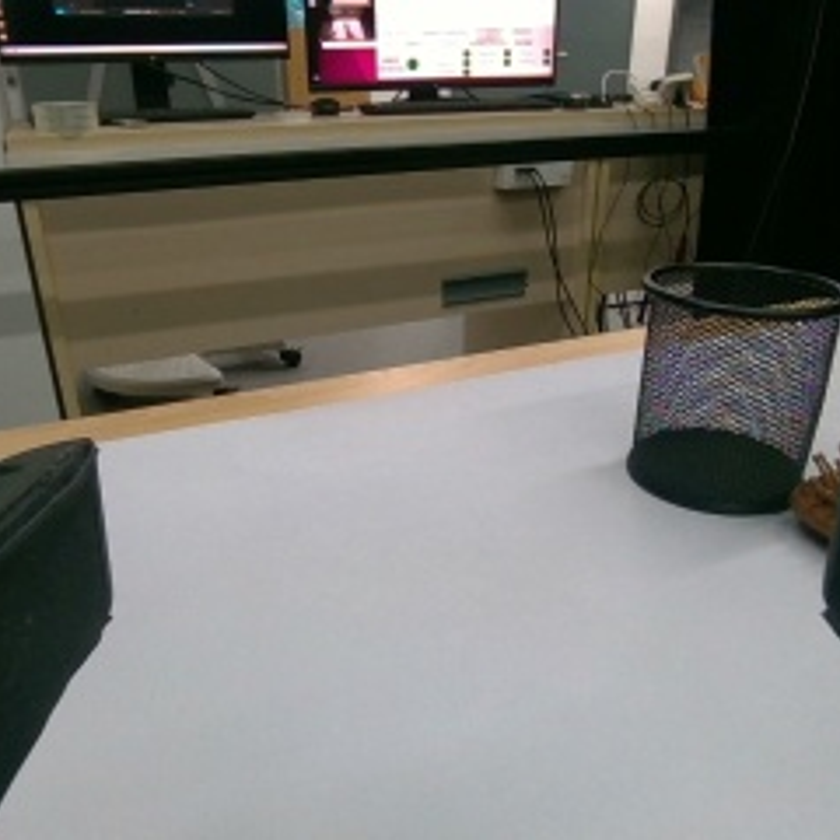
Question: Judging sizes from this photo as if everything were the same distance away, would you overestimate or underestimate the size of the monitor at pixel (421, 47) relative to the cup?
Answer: underestimate

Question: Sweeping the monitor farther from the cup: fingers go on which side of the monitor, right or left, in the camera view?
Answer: right

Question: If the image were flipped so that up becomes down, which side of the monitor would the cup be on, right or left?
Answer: right

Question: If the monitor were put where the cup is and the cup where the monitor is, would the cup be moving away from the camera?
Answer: yes

